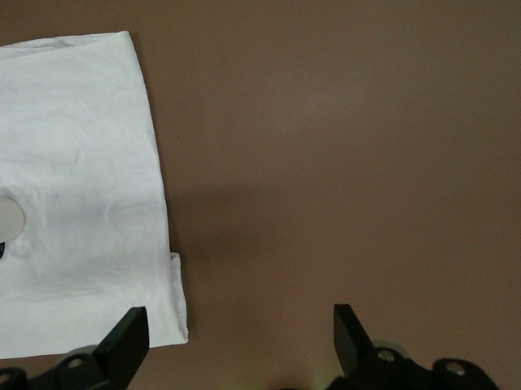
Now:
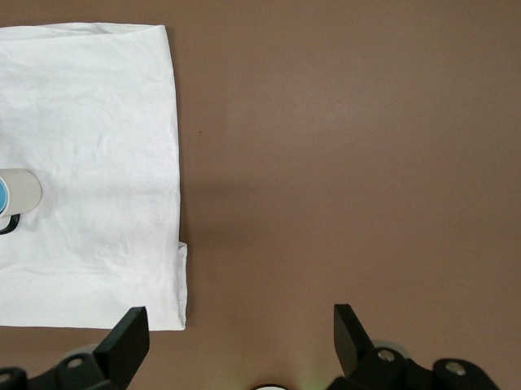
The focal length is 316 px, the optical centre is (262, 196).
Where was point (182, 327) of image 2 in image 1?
[185, 340]
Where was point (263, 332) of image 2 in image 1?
[269, 336]
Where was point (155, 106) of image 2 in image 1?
[129, 115]
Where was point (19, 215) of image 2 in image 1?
[3, 244]
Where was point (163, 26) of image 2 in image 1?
[126, 32]
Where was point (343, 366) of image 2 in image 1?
on the gripper
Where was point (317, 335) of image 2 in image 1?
[325, 334]
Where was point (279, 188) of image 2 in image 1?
[267, 185]
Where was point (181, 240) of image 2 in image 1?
[172, 250]
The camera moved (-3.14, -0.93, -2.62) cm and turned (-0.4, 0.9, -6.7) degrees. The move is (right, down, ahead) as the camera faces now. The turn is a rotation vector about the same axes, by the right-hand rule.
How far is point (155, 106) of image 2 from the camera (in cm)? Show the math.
Same point in image 1: (129, 115)
Lens distortion: small
Corrected for the turn = (129, 115) rotated by (0.4, -0.9, 6.7) degrees = (133, 97)
Shift in x = 133 − 155 = -22 px
Pixels from centre = 133 − 262 = -129 px
Depth = (focal length × move right − pixels from centre × move ahead) / shift = (316 × (-3.14) − (-129) × (-2.62)) / (-22) = (-992.24 − 337.98) / (-22) = -1330.22 / (-22) = 60.5 cm
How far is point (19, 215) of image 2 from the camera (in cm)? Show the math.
Same point in image 1: (3, 244)
Lens distortion: small
Corrected for the turn = (3, 244) rotated by (0.4, -0.9, 6.7) degrees = (-9, 211)
Shift in x = -9 − 19 = -28 px
Pixels from centre = -9 − 262 = -271 px
Depth = (focal length × move right − pixels from centre × move ahead) / shift = (316 × (-3.14) − (-271) × (-2.62)) / (-28) = (-992.24 − 710.02) / (-28) = -1702.26 / (-28) = 60.8 cm
